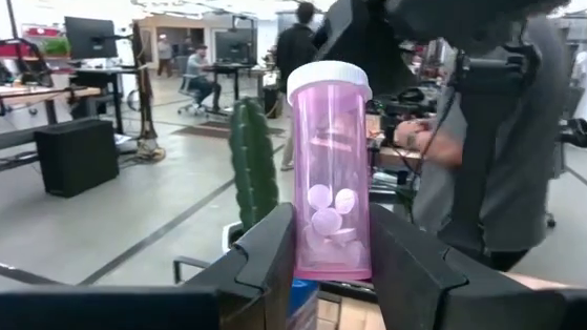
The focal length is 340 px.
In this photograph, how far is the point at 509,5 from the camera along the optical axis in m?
0.170

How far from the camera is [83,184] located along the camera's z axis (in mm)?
3078

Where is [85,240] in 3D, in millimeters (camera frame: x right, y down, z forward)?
(-1427, 515, 2372)

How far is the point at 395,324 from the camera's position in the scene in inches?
3.15

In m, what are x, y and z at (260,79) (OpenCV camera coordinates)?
(-0.557, -1.483, 5.894)

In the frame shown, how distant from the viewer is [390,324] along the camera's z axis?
3.27 inches

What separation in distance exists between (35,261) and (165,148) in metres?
2.457

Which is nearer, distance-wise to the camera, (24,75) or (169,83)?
(24,75)

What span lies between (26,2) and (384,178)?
14.150ft

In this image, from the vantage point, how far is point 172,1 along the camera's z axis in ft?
16.709

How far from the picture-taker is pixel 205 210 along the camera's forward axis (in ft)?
9.236

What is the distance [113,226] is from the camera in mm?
2549

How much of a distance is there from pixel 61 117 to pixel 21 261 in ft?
6.482

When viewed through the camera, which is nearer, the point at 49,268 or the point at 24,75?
the point at 49,268

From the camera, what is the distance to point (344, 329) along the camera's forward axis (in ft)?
1.795

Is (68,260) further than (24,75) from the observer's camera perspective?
No

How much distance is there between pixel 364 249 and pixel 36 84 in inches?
161.48
